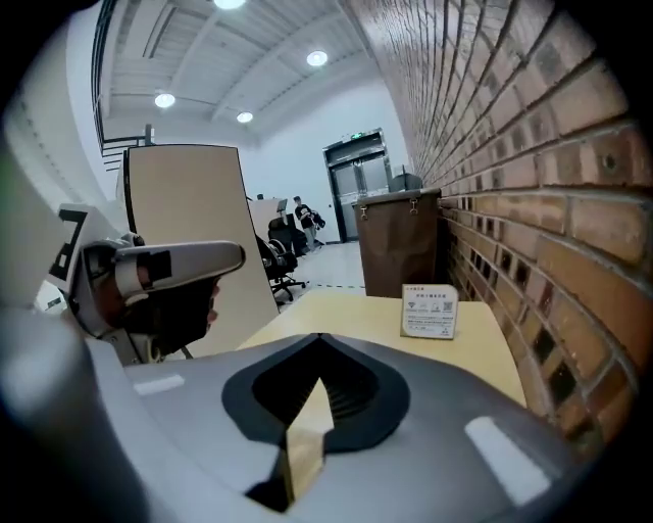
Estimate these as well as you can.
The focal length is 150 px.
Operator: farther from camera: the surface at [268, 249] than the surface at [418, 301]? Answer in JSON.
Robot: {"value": true}
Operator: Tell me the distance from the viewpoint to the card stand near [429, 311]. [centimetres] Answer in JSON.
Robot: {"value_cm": 28}
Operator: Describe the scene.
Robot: A grey gripper is in the foreground, facing a pale yellow tabletop with a small white sign standing on it beside a brick-patterned wall. A brown box-like container stands behind the table, and a beige panel and another grey device are on the left. In the background there are office chairs, a person and a set of metallic doors under a white ceiling with round lights.
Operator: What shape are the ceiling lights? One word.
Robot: Round
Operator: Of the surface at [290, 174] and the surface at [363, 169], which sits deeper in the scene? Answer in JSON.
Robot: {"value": "surface at [290, 174]"}
